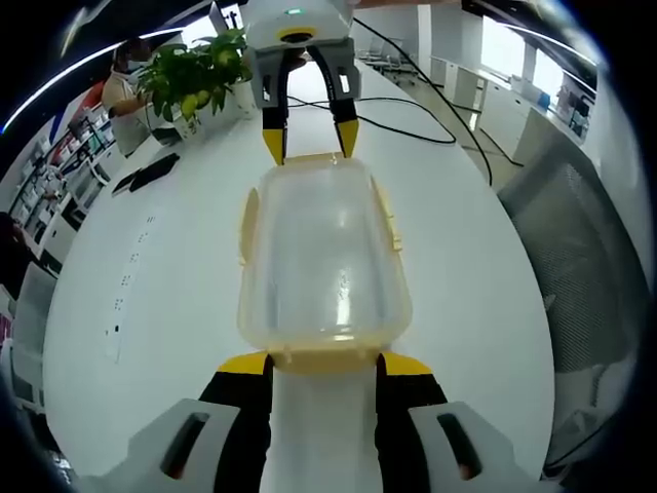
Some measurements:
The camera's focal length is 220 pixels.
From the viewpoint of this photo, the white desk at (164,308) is 20.9 cm away.
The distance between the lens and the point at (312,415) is 14.4 cm.
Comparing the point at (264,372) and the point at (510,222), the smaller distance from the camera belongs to the point at (264,372).
